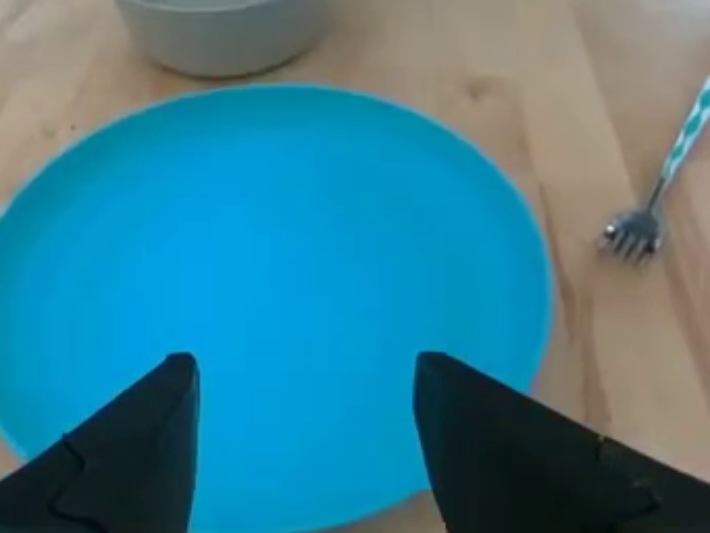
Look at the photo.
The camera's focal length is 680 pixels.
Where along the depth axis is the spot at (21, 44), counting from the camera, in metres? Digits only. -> 0.465
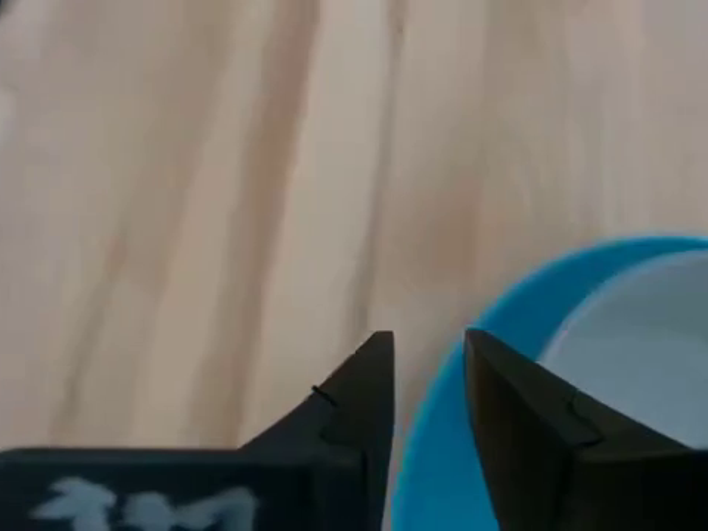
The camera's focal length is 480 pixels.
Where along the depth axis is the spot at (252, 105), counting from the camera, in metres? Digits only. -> 0.242
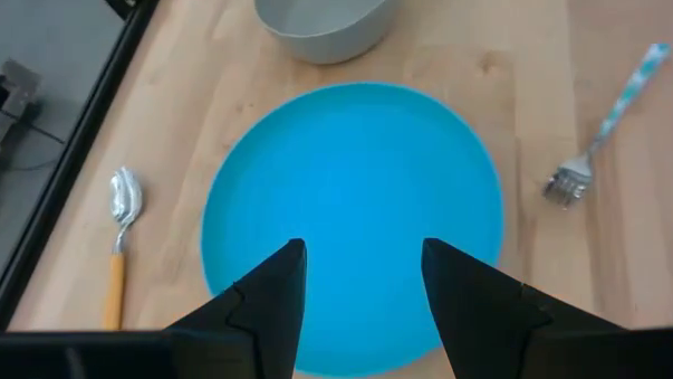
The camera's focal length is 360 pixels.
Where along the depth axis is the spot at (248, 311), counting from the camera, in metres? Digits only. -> 0.063
